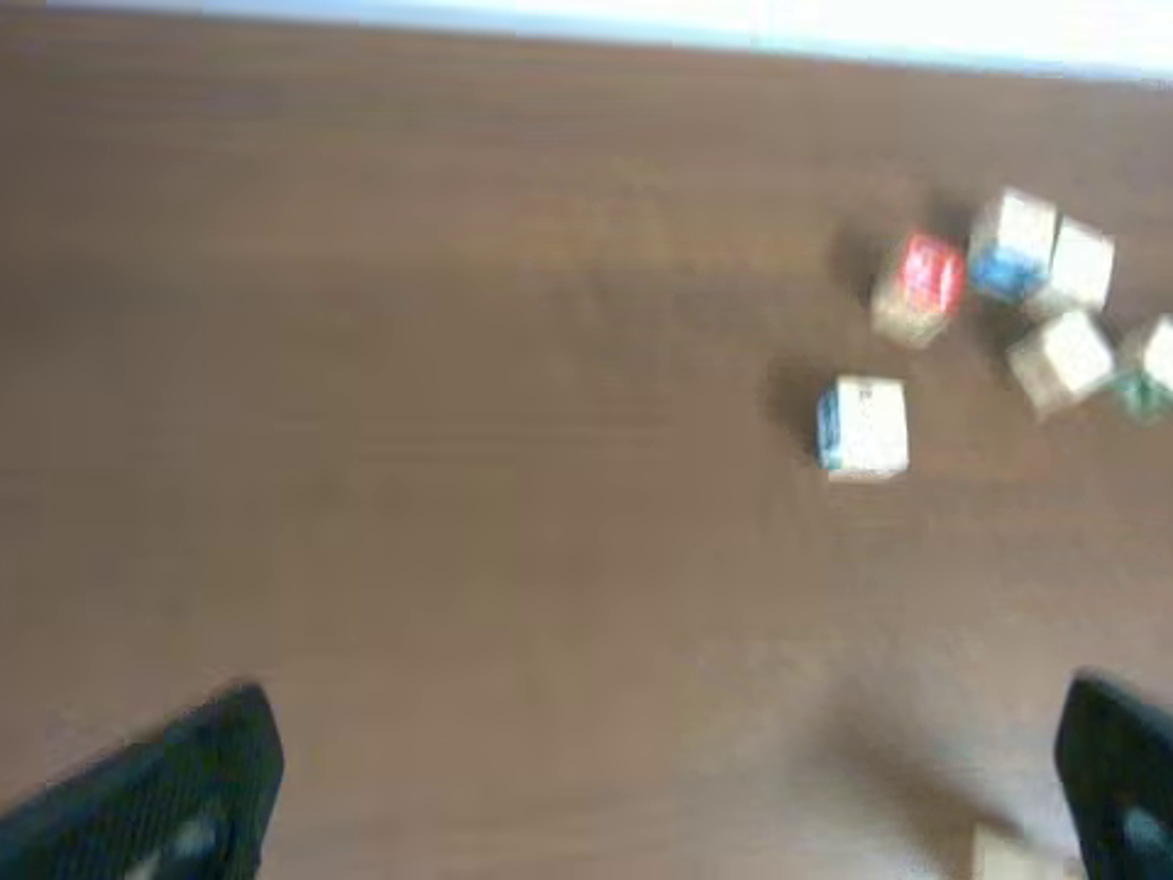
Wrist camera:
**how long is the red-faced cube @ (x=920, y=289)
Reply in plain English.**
Around 5.2 cm, longest side.

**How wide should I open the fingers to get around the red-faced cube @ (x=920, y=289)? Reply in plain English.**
That'd be about 3.7 cm.

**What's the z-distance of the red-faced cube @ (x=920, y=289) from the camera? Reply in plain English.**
Close to 37.5 cm.

